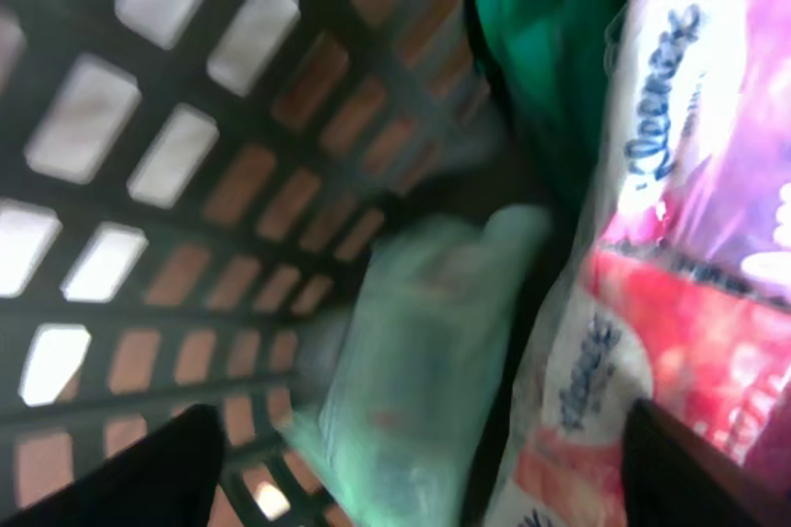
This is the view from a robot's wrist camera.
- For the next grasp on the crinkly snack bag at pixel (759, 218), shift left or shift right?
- right
